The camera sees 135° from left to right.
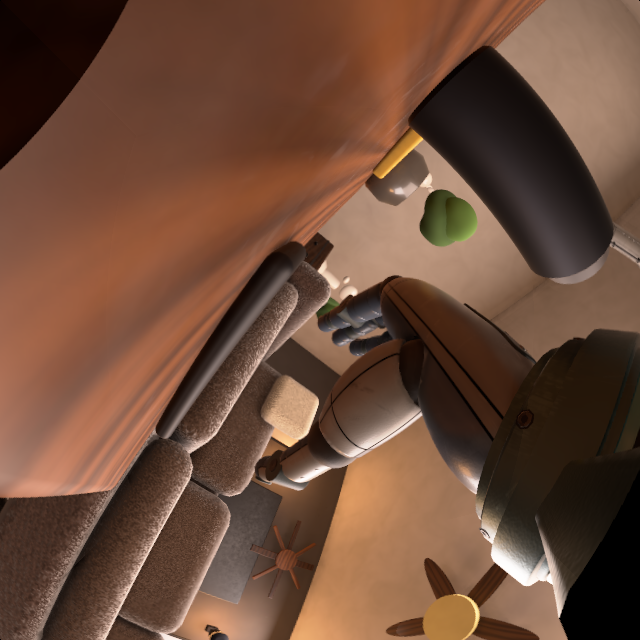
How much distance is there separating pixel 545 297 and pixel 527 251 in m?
3.50

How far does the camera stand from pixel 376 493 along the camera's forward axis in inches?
114.64

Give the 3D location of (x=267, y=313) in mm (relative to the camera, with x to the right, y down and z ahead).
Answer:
(-240, -30, 1227)

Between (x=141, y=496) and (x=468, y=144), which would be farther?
(x=141, y=496)

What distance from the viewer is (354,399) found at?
0.08 metres

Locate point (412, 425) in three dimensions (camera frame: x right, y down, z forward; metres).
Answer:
(1.243, 1.418, 3.328)

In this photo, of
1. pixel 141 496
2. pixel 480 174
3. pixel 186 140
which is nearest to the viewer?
pixel 186 140

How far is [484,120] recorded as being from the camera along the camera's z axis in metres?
0.14

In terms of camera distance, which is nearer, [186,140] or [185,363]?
[186,140]

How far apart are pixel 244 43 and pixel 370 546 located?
11.464ft

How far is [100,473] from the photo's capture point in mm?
80

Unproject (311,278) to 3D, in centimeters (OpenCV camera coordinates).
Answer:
(-4.8, -23.3, 151.8)

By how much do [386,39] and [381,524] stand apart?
3.48 meters

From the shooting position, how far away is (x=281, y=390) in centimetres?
173.6

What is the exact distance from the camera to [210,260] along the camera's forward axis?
60mm

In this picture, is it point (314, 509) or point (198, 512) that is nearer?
point (198, 512)

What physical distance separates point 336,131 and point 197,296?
0.06m

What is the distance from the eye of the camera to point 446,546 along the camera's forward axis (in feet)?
5.46

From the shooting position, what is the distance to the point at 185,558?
2.848 ft

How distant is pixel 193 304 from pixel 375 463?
3930mm

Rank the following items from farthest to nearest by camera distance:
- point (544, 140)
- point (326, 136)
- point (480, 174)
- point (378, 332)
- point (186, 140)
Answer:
point (378, 332) → point (480, 174) → point (544, 140) → point (326, 136) → point (186, 140)

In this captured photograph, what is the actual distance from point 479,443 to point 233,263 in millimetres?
88

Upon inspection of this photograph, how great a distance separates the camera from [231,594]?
1.73 metres
